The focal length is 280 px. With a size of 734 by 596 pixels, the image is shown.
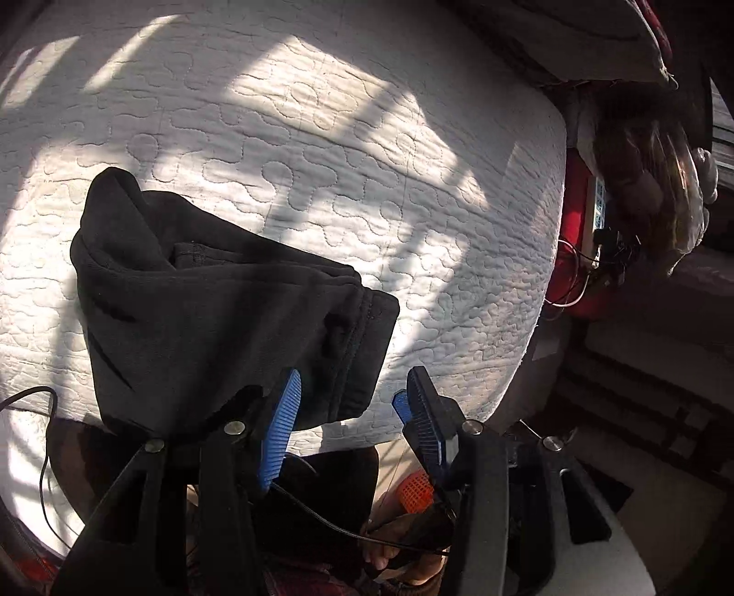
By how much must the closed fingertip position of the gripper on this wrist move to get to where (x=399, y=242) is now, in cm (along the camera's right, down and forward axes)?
(4.0, -8.6, 11.3)

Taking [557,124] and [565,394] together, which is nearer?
[557,124]

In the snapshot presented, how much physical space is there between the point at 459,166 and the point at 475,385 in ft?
0.942

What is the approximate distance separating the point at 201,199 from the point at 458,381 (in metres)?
0.343

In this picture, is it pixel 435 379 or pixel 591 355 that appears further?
pixel 591 355

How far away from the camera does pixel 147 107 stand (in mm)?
116

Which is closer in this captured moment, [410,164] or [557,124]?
[410,164]

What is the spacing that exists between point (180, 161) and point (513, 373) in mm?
523

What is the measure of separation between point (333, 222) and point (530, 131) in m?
0.340

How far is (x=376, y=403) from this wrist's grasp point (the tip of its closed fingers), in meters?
0.175

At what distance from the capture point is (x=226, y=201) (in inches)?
6.62

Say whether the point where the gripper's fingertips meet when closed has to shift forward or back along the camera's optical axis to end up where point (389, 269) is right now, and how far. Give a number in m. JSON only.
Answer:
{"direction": "forward", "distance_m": 0.117}

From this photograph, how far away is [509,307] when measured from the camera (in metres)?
0.351

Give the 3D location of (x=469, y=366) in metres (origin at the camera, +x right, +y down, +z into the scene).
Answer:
(0.150, 0.085, 0.341)

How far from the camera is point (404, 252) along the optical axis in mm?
249

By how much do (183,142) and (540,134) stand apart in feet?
1.511

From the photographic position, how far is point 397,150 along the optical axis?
216mm

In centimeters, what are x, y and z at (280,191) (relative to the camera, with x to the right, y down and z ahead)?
(-5.2, -7.7, 18.4)

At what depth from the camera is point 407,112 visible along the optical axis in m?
0.209

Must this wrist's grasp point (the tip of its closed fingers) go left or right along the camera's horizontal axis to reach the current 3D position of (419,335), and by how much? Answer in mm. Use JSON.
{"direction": "right", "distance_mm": 67}

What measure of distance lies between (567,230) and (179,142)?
25.73 inches

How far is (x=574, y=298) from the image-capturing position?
0.508 metres

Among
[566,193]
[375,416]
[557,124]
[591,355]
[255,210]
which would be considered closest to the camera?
[255,210]

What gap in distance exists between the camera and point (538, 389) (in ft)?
5.056

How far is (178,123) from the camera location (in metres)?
0.132

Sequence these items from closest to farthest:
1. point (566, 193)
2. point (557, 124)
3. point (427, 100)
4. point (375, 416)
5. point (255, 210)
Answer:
1. point (255, 210)
2. point (427, 100)
3. point (375, 416)
4. point (557, 124)
5. point (566, 193)

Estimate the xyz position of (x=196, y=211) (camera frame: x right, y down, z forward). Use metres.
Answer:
(-0.100, -0.057, 0.153)
